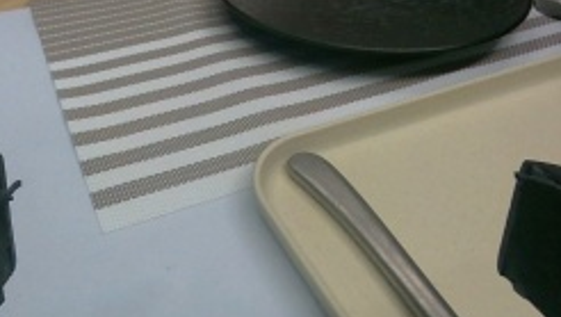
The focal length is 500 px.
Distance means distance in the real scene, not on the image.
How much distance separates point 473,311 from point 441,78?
0.16 m

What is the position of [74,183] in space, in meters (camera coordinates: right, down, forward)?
(-0.096, 0.012, 0.219)

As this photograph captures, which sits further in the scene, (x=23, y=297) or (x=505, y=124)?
(x=505, y=124)

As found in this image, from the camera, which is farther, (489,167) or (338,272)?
(489,167)

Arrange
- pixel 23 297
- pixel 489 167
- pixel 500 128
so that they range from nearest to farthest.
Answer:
pixel 23 297 < pixel 489 167 < pixel 500 128

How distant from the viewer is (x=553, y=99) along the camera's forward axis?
287 mm

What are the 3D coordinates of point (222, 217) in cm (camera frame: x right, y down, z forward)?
(-2.5, 2.5, 21.0)

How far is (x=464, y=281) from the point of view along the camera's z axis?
193 millimetres

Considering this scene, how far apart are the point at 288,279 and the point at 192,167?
0.241 feet

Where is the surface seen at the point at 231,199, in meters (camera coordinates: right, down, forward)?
(-0.022, 0.018, 0.219)

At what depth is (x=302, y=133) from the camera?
0.23 meters

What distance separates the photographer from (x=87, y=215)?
0.672 feet

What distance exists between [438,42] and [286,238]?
0.17 m

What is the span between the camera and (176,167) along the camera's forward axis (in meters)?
0.23

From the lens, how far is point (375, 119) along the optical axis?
250mm

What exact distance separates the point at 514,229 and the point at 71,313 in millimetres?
147

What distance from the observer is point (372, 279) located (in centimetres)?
18.9

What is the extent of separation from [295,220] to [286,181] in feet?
0.07

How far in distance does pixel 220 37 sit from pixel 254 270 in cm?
18.6

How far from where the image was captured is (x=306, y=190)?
219mm

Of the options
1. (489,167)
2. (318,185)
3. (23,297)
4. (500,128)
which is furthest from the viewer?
(500,128)

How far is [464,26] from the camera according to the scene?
0.32 metres

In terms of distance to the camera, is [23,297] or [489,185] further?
[489,185]
